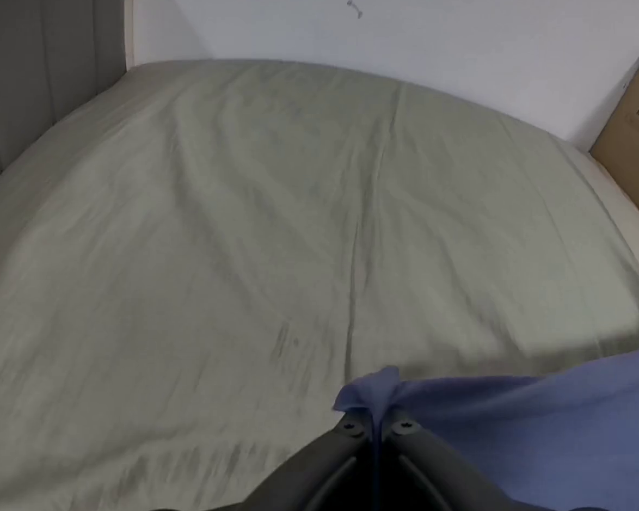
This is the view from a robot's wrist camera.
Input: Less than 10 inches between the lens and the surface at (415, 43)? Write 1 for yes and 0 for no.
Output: 0
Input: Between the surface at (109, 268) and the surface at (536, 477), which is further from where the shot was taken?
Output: The surface at (109, 268)
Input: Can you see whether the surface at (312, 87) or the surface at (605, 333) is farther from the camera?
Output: The surface at (312, 87)
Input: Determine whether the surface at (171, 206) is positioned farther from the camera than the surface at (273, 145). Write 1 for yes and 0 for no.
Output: 0
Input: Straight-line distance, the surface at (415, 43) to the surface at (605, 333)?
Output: 31 inches
